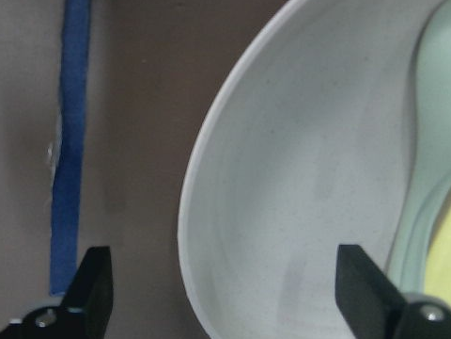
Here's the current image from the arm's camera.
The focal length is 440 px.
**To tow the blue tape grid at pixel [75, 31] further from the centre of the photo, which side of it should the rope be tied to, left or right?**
left

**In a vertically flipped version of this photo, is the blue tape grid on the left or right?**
left

